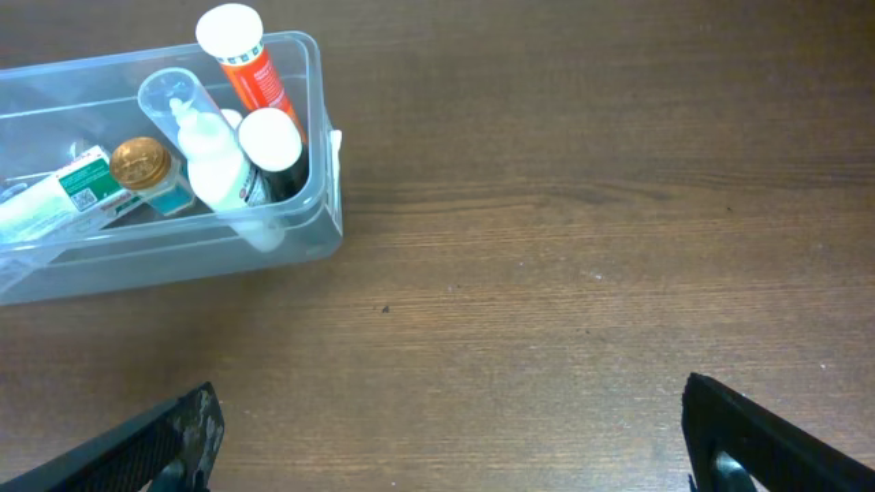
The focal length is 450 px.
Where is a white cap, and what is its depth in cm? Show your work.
Position in the image: (268, 135)
Edges: (252, 112), (289, 166)
Apparent span = √((289 − 252)² + (166 − 112)²) = 65 px
True span ≈ 3.5 cm
Distance from the camera = focal length × true span / apparent span = 450 × 3.5 / 65 = 24.2 cm
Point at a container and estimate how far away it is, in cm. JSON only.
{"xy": [69, 101], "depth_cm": 32.3}
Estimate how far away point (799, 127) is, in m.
0.361
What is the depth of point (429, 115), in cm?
38.2
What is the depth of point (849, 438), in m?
0.275
